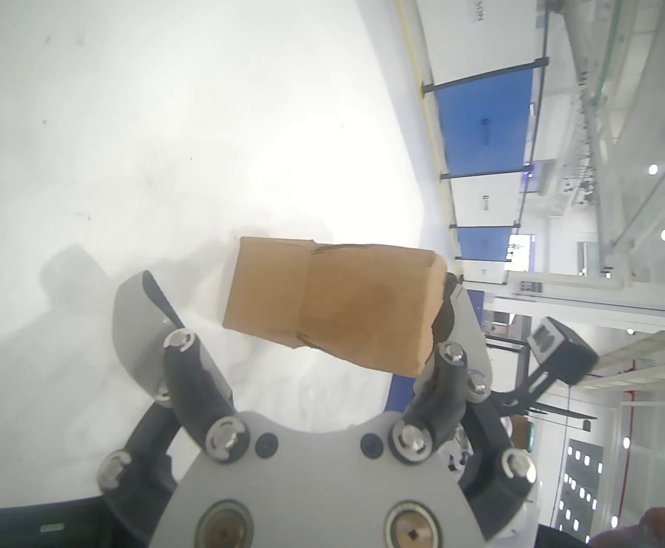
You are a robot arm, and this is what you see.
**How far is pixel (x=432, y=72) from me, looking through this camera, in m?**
Roughly 2.611 m.

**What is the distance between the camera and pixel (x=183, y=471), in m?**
I'd estimate 0.188 m.

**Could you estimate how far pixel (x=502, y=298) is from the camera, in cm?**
554.5 cm.

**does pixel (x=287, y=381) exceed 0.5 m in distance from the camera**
no

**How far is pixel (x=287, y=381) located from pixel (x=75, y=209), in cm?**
Best guess: 24.6 cm.

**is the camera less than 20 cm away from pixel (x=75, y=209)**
yes

